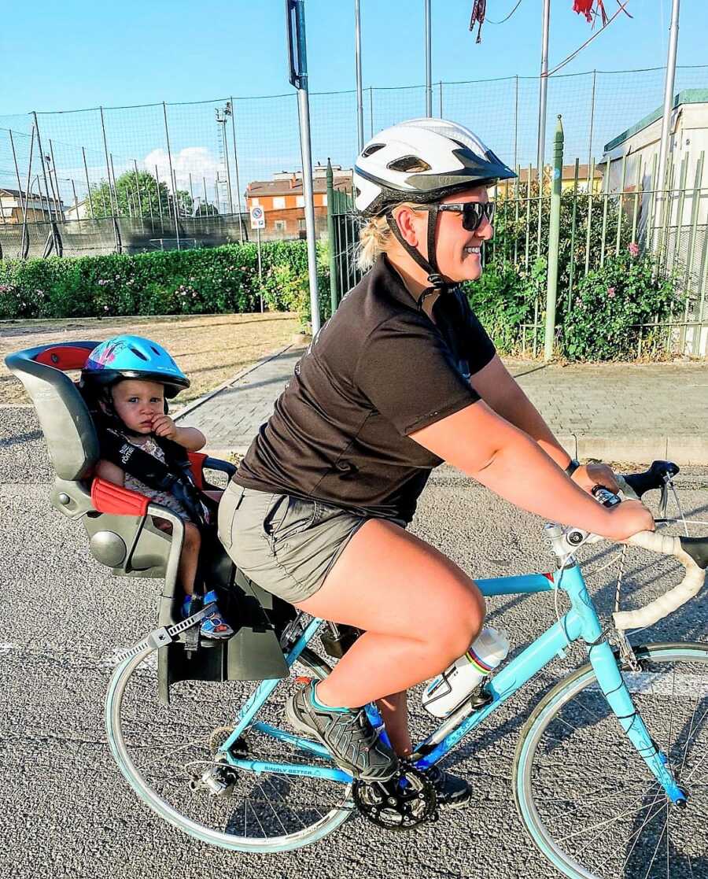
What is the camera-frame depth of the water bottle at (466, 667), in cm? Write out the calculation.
Edges: (504, 634), (428, 713)
Actual size parallel to the image plane ~ 30.0 cm
Size in the image = sqrt((504 - 428)**2 + (713 - 634)**2) = 110 px
Focal length ~ 710 px
Distance = focal length * actual size / size in the image = 710 * 30.0 / 110 = 193.6 cm
